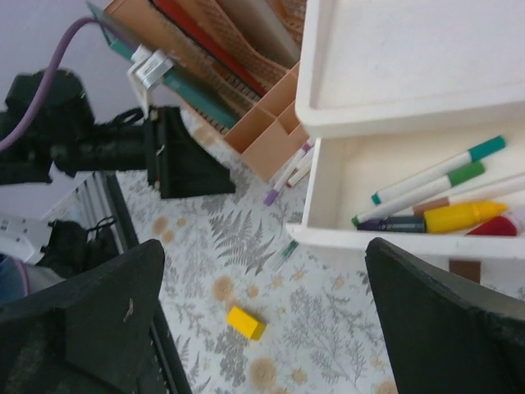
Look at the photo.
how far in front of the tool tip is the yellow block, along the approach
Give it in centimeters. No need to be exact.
11 cm
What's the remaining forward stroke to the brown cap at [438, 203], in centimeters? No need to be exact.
11 cm
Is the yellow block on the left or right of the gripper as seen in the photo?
Left
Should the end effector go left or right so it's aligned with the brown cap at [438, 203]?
Right
